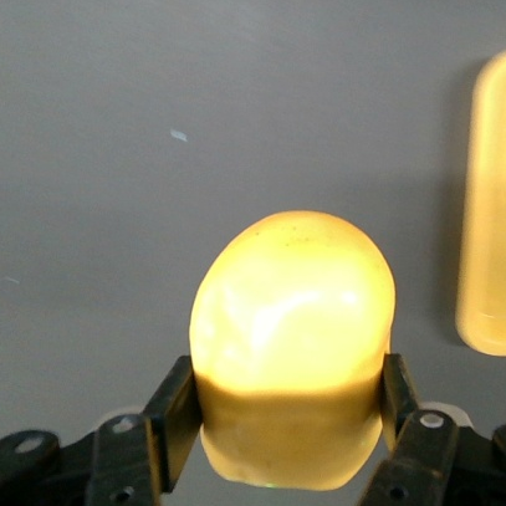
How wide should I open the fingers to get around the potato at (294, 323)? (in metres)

approx. 0.061m

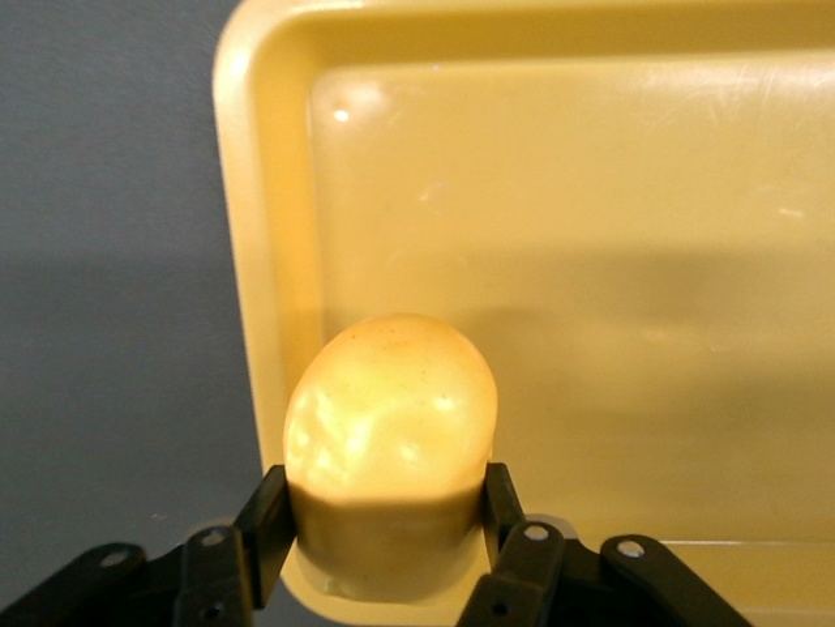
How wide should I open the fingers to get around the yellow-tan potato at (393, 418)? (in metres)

approx. 0.060m

